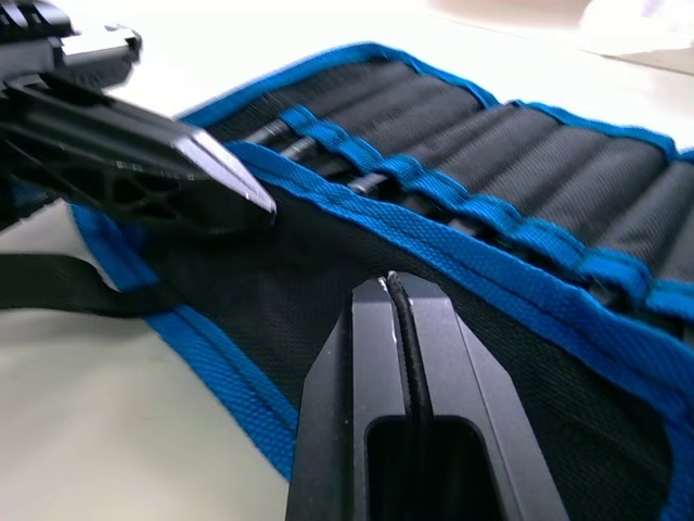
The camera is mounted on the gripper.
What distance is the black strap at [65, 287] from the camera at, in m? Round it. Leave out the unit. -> 0.13
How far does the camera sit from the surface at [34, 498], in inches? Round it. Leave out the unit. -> 4
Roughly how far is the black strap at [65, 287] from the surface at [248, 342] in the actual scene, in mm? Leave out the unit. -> 64
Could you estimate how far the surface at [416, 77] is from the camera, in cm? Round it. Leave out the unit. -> 21
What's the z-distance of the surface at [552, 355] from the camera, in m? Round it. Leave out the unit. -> 0.09
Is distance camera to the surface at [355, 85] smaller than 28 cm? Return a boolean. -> True
